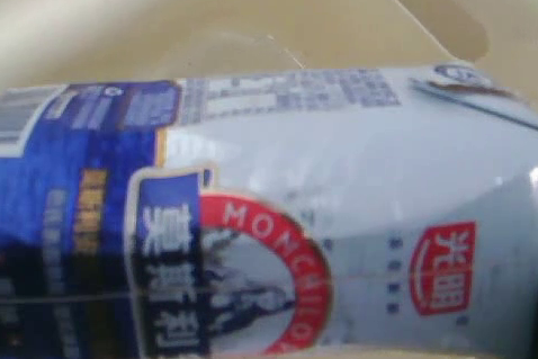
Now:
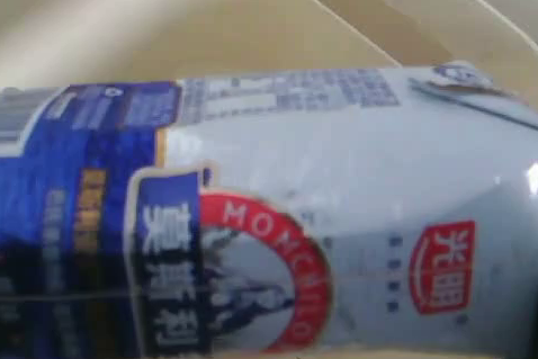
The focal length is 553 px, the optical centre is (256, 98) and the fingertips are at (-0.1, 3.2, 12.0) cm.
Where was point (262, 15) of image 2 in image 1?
out of view
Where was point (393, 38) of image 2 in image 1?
[429, 8]
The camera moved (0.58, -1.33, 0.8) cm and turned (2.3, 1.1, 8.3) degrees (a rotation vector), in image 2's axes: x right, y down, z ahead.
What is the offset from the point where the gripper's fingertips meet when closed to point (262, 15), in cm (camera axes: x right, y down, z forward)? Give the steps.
Match in image 1: out of view, so can't triangulate
Depth ≈ 26.3 cm
Right of the camera = (x − centre x) × depth ÷ focal length = (262 − 256) × 26.3 ÷ 553 = 0.3 cm
Down from the camera = (y − centre y) × depth ÷ focal length = (15 − 98) × 26.3 ÷ 553 = -3.9 cm
From the fingertips = (right, down, depth) − fingertips = (0.3, -3.9, 26.3) − (-0.1, 3.2, 12.0) = (0.4, -7.1, 14.3) cm
Is that point where the fingertips would close? no
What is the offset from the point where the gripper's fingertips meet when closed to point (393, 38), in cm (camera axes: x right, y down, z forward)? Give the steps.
Match in image 1: (429, 8)
Lens distortion: small
Without the rotation = (429, 8) rotated by (-2.3, -1.1, -8.3) degrees = (403, 8)
Shift in y = 8 − 38 = -30 px
Pixels from centre = 8 − 98 = -90 px
Depth = (focal length × move down − pixels from centre × move ahead) ÷ shift = (553 × (-1.33) − (-90) × 0.8) ÷ (-30) = (-735.49 − (-72)) ÷ (-30) = -663.49 ÷ (-30) = 22.1 cm
Right of the camera = (x − centre x) × depth ÷ focal length = (393 − 256) × 22.1 ÷ 553 = 5.5 cm
Down from the camera = (y − centre y) × depth ÷ focal length = (38 − 98) × 22.1 ÷ 553 = -2.4 cm
From the fingertips = (right, down, depth) − fingertips = (5.5, -2.4, 22.1) − (-0.1, 3.2, 12.0) = (5.6, -5.6, 10.1) cm
Is that point where the fingertips would close? no
